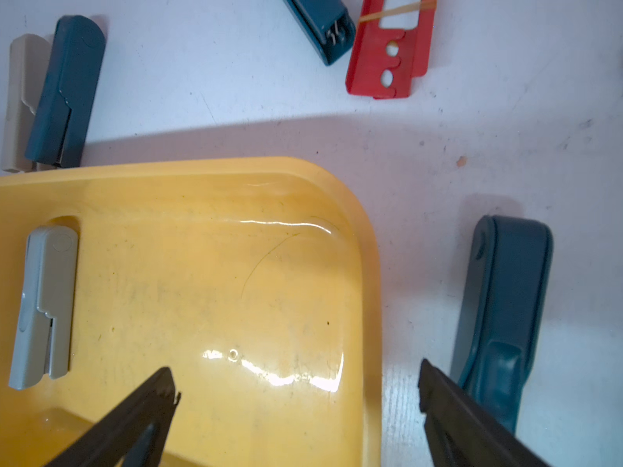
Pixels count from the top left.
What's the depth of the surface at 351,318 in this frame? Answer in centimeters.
18 cm

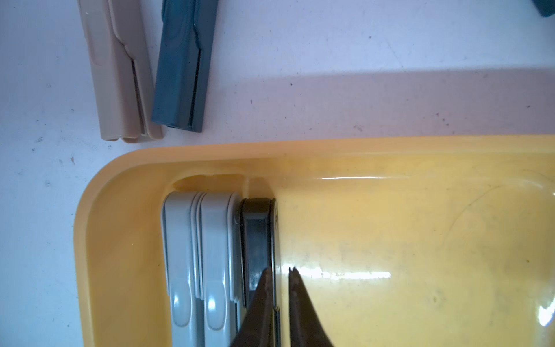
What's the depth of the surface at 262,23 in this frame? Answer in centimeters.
15 cm

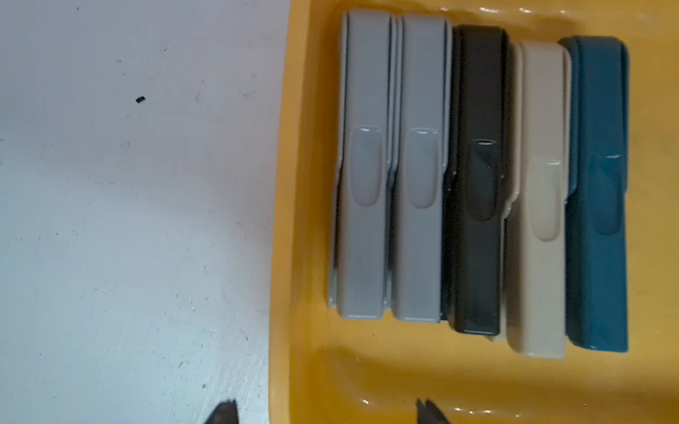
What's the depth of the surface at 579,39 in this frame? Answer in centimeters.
20 cm

